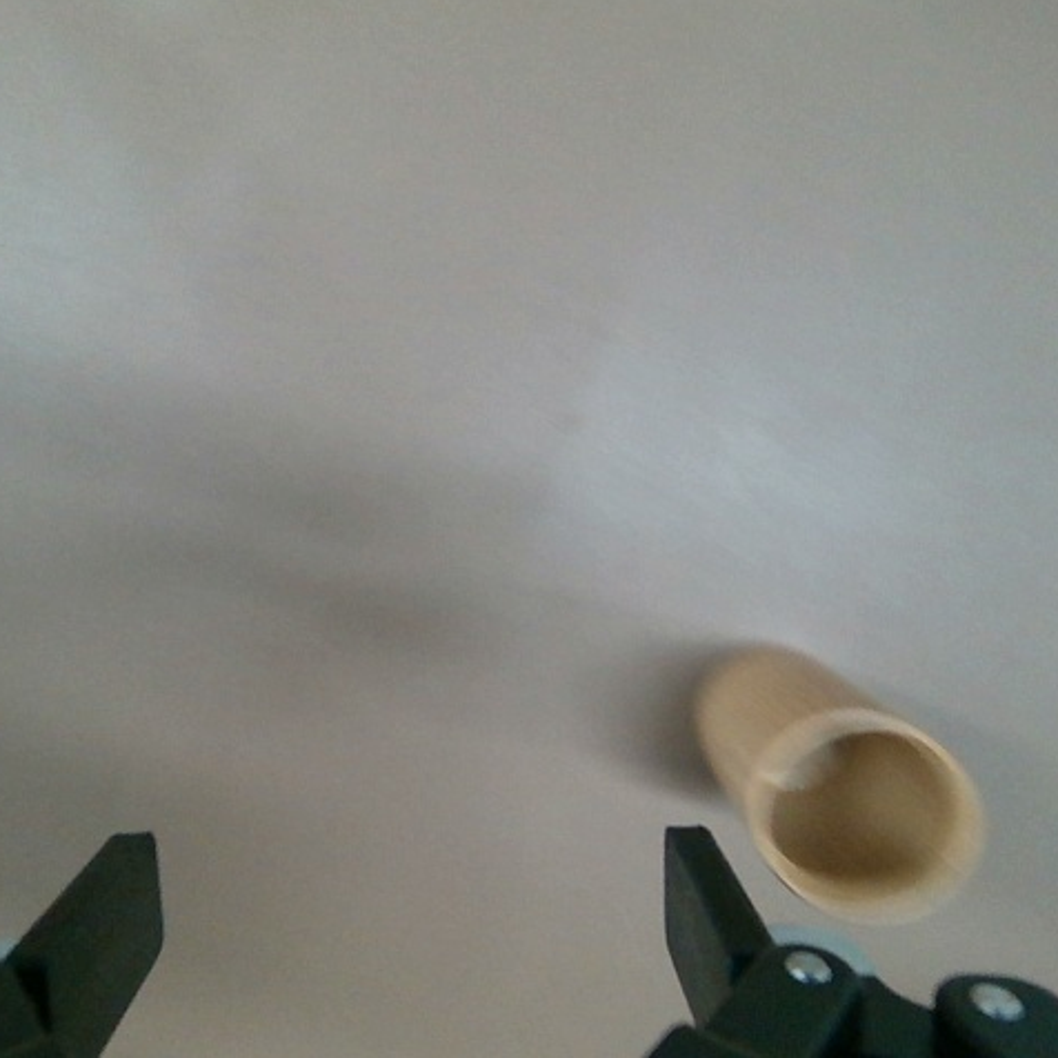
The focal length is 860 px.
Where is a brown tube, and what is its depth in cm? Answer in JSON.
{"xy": [859, 807], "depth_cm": 39.0}
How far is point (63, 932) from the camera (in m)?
0.116
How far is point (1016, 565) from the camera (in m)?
0.436
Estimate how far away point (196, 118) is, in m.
0.448
